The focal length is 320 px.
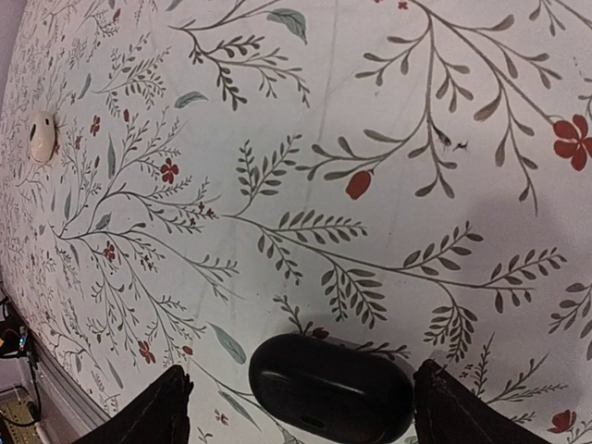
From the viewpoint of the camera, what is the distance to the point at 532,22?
74mm

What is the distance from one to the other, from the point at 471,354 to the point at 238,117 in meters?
0.13

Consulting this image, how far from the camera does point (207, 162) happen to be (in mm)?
143

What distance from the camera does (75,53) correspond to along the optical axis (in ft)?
0.74

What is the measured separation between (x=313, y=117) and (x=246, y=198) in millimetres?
44

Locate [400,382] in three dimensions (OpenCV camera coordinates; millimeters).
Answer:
(33, 51, 87)

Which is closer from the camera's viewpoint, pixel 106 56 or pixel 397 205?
pixel 397 205

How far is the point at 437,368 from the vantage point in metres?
0.09

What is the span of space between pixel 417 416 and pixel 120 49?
0.884 ft

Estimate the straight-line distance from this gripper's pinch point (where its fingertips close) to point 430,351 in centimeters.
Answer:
4.8

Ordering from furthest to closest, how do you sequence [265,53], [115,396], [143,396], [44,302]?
[44,302] → [115,396] → [265,53] → [143,396]

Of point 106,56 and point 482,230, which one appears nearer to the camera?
point 482,230

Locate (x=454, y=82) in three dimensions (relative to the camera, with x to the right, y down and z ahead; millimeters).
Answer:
(53, -46, 91)

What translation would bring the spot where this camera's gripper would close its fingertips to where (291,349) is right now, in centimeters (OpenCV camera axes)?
(-0.3, -0.7, 1.0)

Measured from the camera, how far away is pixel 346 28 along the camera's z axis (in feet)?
0.35

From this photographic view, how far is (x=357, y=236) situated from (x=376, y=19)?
8.3 centimetres

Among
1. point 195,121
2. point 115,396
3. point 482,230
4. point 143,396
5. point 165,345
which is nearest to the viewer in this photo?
point 143,396

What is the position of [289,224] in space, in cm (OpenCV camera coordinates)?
(-0.3, 0.2, 12.4)

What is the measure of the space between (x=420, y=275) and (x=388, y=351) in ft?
0.10

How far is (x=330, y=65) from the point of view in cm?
11.1

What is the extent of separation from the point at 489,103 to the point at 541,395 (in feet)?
0.35

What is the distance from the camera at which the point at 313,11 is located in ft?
0.37

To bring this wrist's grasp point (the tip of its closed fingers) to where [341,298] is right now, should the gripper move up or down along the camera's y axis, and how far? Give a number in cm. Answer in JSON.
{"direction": "up", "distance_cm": 2.3}

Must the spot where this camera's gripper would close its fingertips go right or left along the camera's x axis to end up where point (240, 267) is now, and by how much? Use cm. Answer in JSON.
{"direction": "left", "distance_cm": 2.6}

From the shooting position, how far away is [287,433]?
13.3 cm

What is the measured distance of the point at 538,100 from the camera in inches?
3.04
